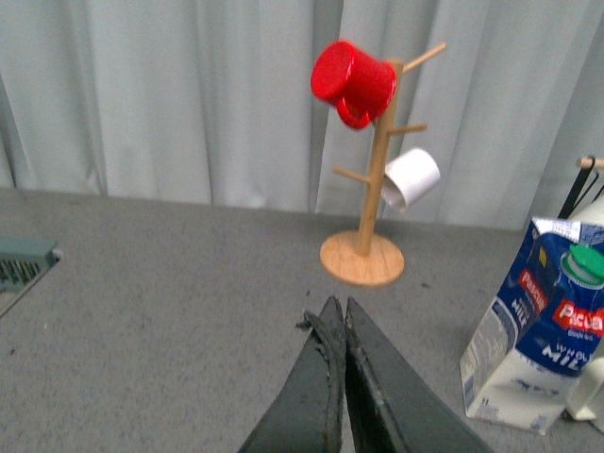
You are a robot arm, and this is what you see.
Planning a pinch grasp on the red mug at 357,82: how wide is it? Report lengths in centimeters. 9.4
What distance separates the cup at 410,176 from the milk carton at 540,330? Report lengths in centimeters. 26.6
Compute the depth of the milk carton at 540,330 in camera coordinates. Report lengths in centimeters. 29.8
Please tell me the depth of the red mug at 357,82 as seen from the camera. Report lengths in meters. 0.394
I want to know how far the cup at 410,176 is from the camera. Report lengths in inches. 20.1
